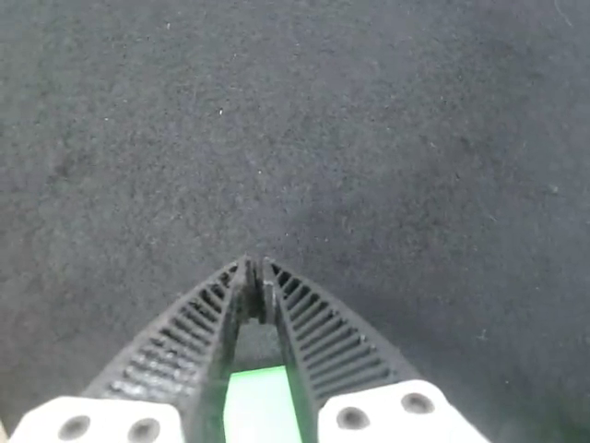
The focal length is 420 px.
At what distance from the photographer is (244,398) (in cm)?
14.9

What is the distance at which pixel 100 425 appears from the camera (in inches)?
2.80

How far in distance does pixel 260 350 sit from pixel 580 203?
0.451 feet

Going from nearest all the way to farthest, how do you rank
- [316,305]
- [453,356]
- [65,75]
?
[316,305]
[453,356]
[65,75]

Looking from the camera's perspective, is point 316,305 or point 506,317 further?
point 506,317

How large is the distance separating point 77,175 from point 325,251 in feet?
0.347

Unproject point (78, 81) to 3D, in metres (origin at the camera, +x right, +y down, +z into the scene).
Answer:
(-0.090, -0.057, 0.180)

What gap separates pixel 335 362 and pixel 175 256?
9.6cm

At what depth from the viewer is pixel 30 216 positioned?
0.557 ft

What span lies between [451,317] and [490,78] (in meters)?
0.100

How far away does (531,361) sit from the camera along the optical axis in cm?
15.5

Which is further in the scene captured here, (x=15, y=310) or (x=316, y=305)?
(x=15, y=310)

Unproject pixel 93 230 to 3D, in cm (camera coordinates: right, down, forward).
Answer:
(-7.8, 0.6, 16.8)

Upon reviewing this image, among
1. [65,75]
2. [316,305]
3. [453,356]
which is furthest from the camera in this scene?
[65,75]

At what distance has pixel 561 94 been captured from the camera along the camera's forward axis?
0.174 meters

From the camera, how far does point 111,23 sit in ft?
0.607

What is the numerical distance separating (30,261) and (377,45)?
0.167 m

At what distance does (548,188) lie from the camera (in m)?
0.167

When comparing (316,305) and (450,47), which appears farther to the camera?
(450,47)

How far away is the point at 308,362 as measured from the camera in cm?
8.8

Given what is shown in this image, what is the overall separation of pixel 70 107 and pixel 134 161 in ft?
0.122

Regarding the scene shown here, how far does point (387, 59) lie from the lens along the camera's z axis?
178mm

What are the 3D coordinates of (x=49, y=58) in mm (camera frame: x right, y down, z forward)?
(-105, -68, 183)
